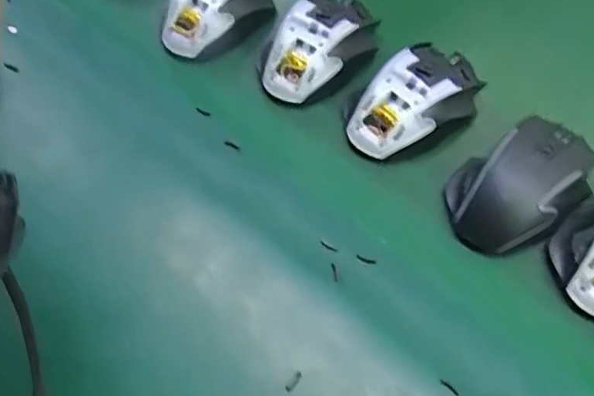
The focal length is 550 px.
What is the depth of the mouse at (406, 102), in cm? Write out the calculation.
Edge pixels: (350, 145), (469, 62)
Physical size ≈ 11.0 cm
Size in the image = √((469 - 350)² + (145 - 62)²) = 145 px
Depth = focal length × physical size / size in the image = 550 × 11.0 / 145 = 41.7 cm
